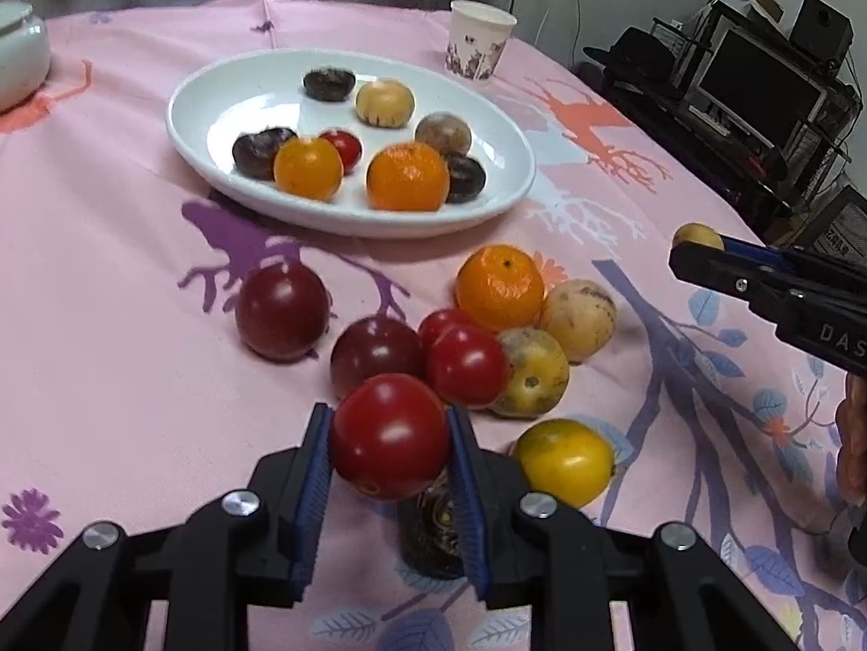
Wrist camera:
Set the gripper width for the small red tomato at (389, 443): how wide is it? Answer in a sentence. I'd say 0.03 m.
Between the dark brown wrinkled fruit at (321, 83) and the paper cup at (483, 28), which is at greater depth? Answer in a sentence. The paper cup is deeper.
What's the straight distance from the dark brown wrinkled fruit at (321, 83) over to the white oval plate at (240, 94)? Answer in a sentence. I get 0.07 m.
